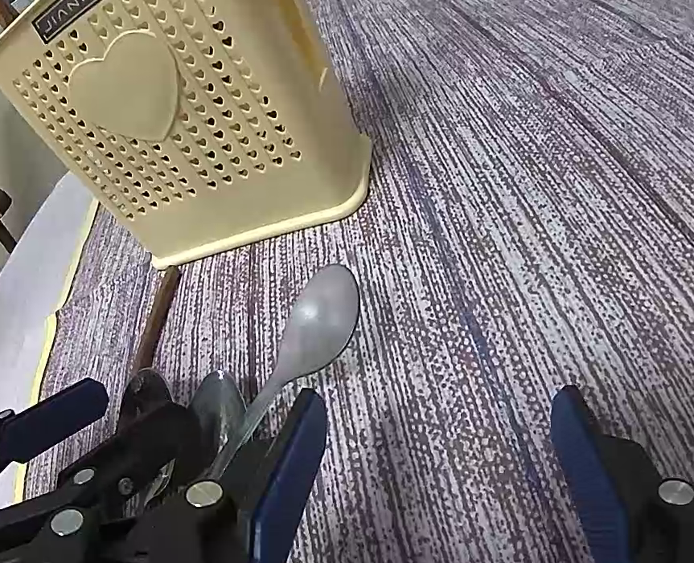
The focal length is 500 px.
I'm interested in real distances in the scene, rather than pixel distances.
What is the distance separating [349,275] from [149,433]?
0.087m

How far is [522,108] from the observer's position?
0.221 m

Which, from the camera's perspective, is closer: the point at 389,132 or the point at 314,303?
the point at 314,303

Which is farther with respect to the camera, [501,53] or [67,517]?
[501,53]

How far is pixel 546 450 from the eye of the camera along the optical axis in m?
0.123

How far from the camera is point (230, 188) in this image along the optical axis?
21.9 centimetres

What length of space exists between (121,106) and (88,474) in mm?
142

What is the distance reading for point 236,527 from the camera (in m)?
0.077

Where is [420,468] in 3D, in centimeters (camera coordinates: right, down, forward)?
(2.0, 5.5, 13.6)

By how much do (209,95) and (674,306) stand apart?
0.184 metres

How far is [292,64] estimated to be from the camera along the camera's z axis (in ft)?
0.581

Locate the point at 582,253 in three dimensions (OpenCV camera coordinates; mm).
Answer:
(80, -10, 156)

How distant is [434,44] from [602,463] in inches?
11.73

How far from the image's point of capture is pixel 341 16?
42.9 centimetres

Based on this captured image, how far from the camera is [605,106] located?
0.198 metres

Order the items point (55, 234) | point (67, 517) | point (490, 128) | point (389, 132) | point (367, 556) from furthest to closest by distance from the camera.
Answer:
point (55, 234)
point (389, 132)
point (490, 128)
point (367, 556)
point (67, 517)

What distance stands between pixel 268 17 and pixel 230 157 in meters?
0.065

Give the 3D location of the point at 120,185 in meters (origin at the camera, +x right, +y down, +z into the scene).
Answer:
(-0.114, -0.045, 0.224)

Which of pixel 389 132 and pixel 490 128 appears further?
pixel 389 132

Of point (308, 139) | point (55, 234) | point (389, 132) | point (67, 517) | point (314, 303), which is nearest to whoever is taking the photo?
point (67, 517)

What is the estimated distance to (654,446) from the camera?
0.108 meters

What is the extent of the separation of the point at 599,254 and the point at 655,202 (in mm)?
34

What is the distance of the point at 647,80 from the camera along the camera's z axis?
0.649ft
